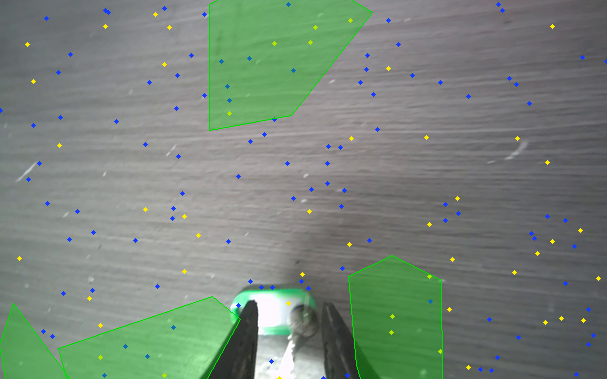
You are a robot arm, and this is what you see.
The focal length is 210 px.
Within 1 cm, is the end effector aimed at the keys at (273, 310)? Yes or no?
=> no
